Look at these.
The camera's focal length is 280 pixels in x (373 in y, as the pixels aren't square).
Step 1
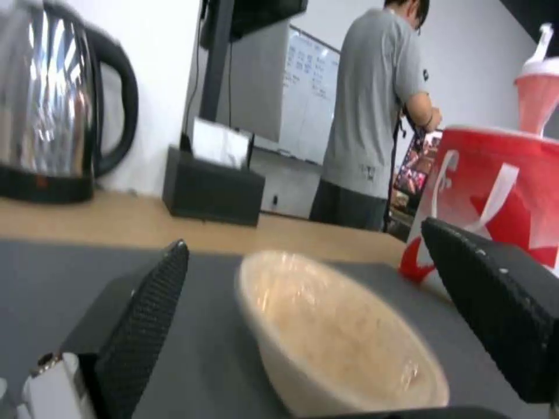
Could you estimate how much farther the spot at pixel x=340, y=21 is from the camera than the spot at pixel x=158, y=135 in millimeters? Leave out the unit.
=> 2182
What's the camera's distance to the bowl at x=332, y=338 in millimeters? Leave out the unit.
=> 276
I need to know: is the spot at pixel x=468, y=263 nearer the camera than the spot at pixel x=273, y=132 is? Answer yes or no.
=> yes
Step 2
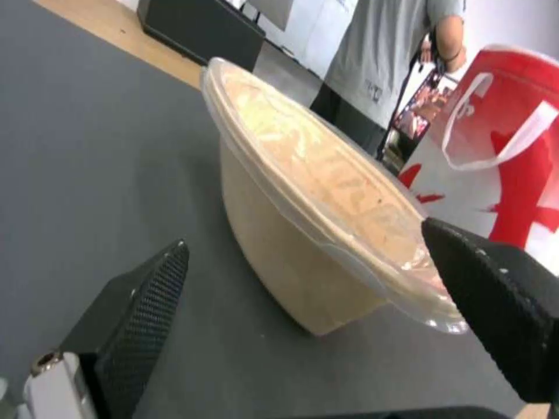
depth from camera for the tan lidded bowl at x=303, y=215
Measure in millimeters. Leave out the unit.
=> 115
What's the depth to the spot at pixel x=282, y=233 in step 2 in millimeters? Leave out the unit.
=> 140
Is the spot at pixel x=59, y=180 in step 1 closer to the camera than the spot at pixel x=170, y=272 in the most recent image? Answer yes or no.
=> no
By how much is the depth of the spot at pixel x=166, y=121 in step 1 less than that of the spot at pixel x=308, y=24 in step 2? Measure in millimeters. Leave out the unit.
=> 1825
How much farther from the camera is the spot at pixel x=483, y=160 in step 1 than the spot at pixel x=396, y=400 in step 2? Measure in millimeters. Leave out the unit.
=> 350
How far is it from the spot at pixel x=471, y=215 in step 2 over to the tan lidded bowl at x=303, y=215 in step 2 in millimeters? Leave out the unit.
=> 517
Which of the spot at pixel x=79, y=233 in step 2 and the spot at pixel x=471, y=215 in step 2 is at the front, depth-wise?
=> spot at pixel x=79, y=233 in step 2
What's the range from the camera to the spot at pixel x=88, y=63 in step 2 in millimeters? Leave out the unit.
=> 251
